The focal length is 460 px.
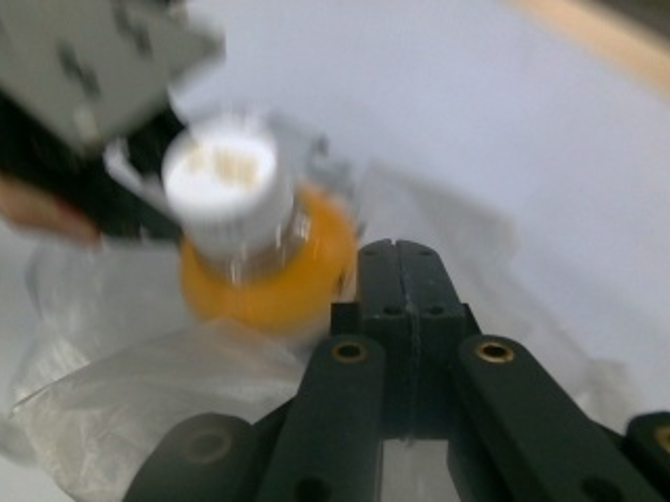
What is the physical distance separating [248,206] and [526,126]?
23.4cm

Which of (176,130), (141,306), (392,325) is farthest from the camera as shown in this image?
(141,306)

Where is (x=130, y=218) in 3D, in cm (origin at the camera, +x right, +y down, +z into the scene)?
(-8.8, -1.4, 19.9)

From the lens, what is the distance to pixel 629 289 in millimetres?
236

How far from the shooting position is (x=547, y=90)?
306mm

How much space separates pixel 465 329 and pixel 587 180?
236 mm

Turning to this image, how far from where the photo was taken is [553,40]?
0.327 metres

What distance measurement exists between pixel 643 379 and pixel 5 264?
378 mm

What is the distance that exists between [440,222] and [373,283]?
0.190 meters

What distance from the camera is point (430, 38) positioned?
347 mm

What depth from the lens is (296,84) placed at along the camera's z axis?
34.4 centimetres

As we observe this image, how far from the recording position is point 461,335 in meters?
0.079

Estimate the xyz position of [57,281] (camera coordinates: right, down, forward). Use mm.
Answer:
(-171, 19, 287)

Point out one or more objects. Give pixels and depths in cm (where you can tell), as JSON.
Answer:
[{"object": "plastic bag", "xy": [141, 408]}, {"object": "bottle", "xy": [258, 239], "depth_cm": 14.6}]

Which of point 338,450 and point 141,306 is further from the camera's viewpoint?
point 141,306

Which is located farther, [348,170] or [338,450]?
[348,170]

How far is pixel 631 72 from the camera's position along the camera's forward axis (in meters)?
0.304

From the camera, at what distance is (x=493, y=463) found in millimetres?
59
